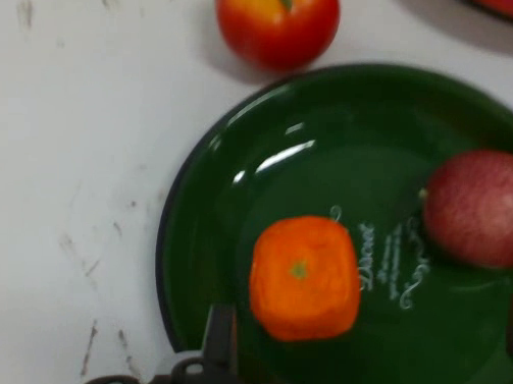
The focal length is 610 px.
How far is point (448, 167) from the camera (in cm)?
31.9
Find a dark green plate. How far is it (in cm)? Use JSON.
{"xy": [343, 143], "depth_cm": 36.1}
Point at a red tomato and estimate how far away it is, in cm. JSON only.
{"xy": [276, 35], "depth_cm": 33.3}
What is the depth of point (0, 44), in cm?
38.8
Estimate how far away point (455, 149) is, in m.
0.355
